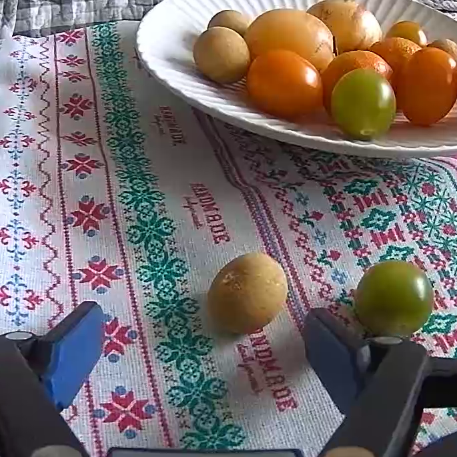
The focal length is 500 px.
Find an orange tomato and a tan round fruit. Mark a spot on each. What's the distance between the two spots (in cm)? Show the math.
Orange tomato: at (283, 85), depth ≈ 21.6 cm
Tan round fruit: at (220, 51), depth ≈ 22.9 cm
Offset across the image ≈ 3.4 cm
Depth offset = 22.9 - 21.6 = 1.3 cm
Straight-line distance = √(offset across the image² + depth offset²) = √(3.4² + 1.3²) = 3.6 cm
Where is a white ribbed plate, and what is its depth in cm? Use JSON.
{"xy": [169, 31], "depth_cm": 26.3}
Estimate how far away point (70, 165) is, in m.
0.22
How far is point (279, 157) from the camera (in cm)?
23.3
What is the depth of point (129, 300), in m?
0.17
